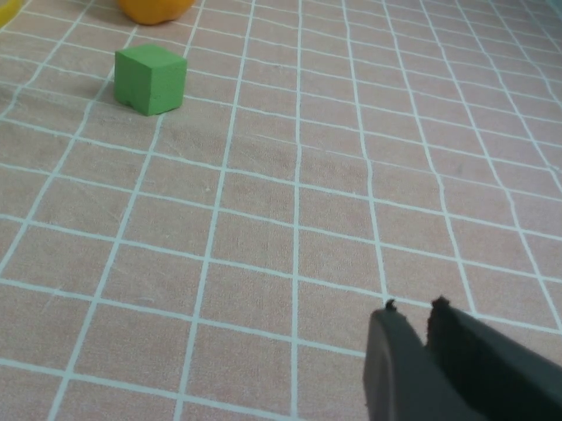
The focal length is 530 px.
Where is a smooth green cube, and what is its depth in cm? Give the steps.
Location: (149, 79)
Edges: (113, 78), (185, 81)
Apparent span = sqrt((185 - 113)^2 + (81 - 78)^2) = 72 px
True span: about 4.8 cm
Depth = focal length * true span / apparent span = 530 * 4.8 / 72 = 35.3 cm
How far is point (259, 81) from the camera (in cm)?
41.2
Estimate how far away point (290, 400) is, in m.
0.22
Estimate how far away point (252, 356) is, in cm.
23.2
